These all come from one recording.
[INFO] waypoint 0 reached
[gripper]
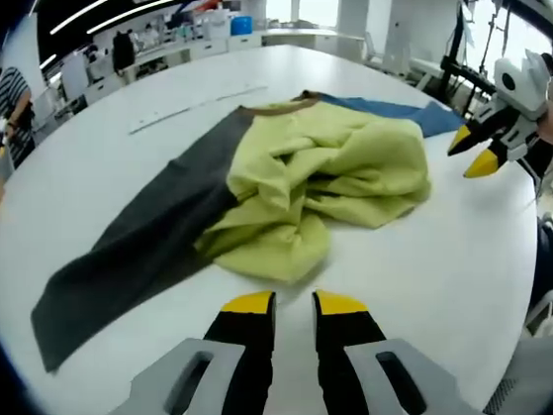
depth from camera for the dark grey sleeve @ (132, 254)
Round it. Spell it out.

Fourteen centimetres

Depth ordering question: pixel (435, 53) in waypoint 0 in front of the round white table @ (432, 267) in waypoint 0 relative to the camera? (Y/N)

N

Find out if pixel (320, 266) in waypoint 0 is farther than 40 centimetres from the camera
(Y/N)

N

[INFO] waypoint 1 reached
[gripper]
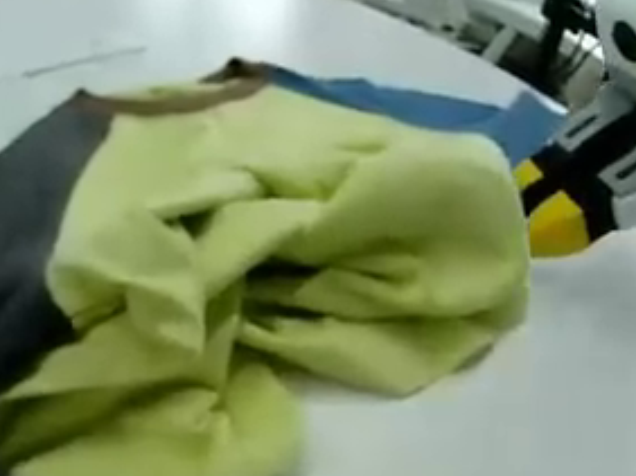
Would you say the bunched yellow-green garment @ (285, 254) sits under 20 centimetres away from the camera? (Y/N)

Y

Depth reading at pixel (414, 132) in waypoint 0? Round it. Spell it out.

Sixteen centimetres

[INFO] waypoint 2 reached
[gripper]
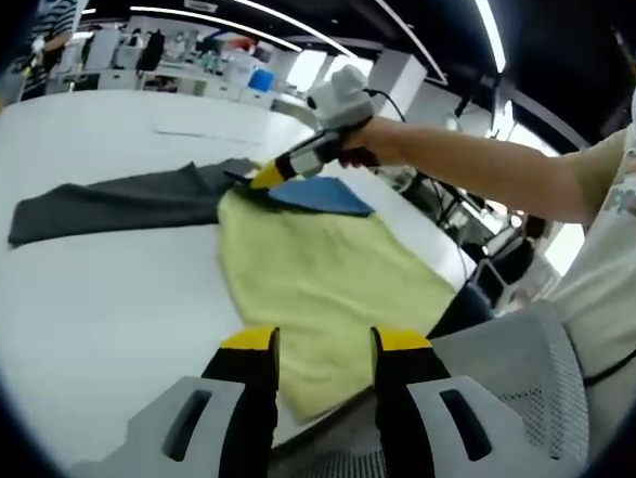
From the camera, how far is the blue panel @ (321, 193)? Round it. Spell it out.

Forty-four centimetres

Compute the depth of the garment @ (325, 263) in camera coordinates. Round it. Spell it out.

Twenty-nine centimetres

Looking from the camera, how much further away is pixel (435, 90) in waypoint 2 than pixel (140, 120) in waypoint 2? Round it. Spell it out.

Three hundred fourteen centimetres

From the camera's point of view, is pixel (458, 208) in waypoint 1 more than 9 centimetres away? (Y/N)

Y

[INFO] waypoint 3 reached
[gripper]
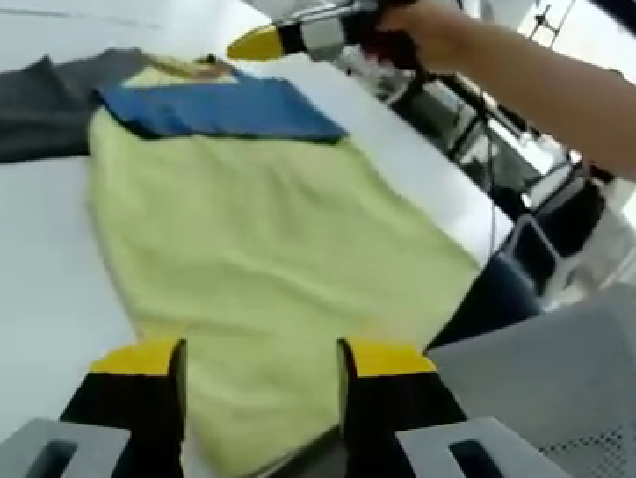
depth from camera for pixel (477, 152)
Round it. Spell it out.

Two hundred thirty centimetres

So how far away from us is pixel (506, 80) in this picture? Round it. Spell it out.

Twenty-six centimetres

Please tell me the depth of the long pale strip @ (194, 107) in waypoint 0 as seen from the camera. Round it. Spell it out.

Thirty-three centimetres

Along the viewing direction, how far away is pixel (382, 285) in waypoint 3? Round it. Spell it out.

Thirty centimetres

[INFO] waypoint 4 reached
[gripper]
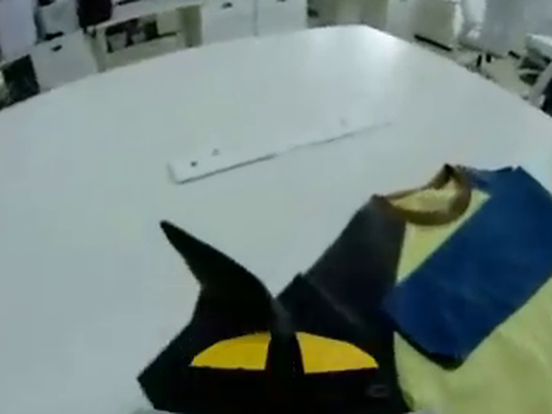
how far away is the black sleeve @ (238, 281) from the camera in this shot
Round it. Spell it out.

Fourteen centimetres

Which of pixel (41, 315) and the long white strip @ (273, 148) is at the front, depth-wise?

Pixel (41, 315)

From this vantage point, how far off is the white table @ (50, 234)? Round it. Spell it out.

Thirty-two centimetres

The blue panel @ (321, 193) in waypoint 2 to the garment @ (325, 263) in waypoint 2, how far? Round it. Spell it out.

Twenty centimetres

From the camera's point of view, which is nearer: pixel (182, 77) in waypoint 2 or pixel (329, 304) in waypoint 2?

Pixel (329, 304) in waypoint 2

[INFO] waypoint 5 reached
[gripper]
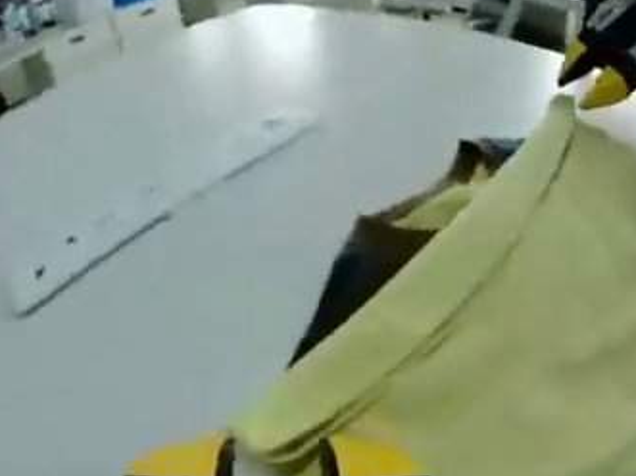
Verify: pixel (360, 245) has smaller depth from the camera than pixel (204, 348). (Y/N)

N

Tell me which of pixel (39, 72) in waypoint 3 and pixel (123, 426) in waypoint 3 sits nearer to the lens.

Pixel (123, 426) in waypoint 3

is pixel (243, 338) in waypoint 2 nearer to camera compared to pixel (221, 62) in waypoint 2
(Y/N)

Y

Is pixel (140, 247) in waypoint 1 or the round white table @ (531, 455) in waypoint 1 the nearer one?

Pixel (140, 247) in waypoint 1

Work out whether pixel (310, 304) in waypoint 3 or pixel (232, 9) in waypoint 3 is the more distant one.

Pixel (232, 9) in waypoint 3

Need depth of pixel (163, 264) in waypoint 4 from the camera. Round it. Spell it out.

Twenty-nine centimetres

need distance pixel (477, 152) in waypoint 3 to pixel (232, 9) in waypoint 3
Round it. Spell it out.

One hundred ninety-eight centimetres

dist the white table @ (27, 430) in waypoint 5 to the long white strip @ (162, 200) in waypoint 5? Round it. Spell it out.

Nineteen centimetres

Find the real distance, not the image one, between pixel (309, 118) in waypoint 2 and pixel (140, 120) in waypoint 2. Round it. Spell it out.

Two hundred eighty-two centimetres

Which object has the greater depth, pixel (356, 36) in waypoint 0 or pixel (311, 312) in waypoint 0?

Pixel (356, 36) in waypoint 0

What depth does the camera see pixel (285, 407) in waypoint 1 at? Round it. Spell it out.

Fourteen centimetres

